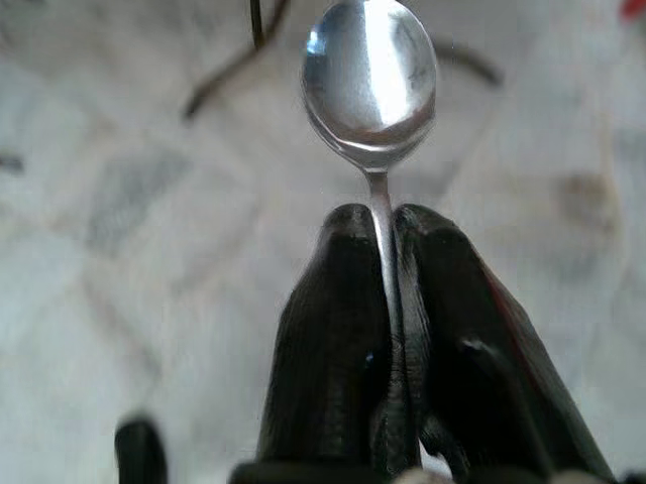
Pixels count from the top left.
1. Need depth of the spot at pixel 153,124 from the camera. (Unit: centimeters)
87.7
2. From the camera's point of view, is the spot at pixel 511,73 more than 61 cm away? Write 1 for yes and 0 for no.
1
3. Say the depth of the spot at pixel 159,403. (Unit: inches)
27.0
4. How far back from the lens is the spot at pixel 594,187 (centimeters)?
76.1
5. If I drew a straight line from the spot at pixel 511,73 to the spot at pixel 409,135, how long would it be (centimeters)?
87.7
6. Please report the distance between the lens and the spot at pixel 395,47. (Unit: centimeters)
11.0
